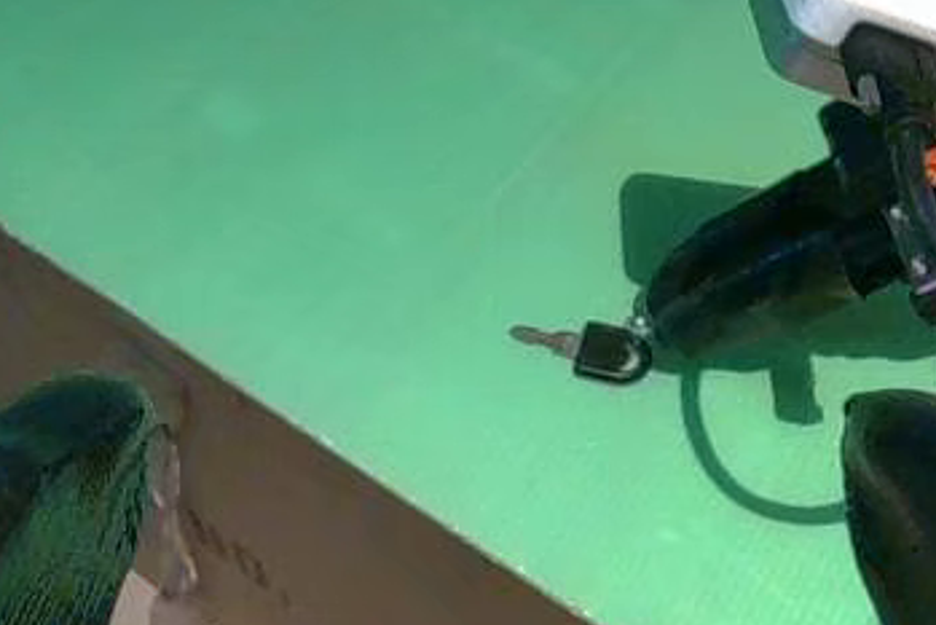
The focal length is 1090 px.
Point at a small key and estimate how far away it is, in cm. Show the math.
Location: (604, 352)
Edges: (510, 333), (649, 361)
Span in the image = √((649 − 510)² + (361 − 333)²) = 142 px
True span ≈ 4.3 cm
Depth = focal length × true span ÷ span in the image = 1090 × 4.3 ÷ 142 = 33.0 cm
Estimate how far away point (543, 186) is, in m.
0.370
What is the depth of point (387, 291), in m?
0.344
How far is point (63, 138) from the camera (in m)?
0.379
